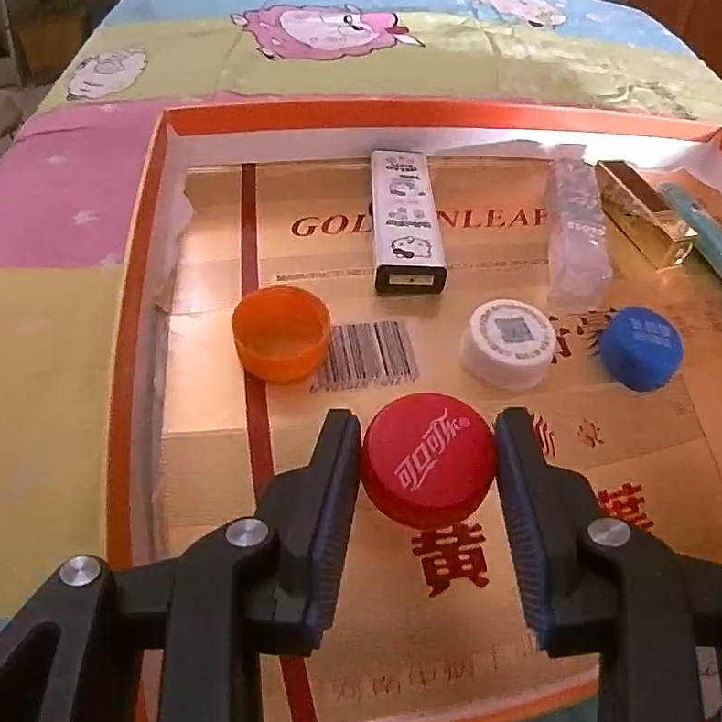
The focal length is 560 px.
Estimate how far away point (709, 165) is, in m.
0.295
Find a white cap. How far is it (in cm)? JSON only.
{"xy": [508, 345], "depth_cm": 17.2}
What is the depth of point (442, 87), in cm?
32.3
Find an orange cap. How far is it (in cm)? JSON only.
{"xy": [281, 332], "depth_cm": 16.3}
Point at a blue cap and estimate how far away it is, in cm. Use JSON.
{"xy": [641, 349], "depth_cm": 18.0}
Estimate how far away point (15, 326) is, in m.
0.161
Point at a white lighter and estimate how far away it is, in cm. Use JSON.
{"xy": [407, 219], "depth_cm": 20.9}
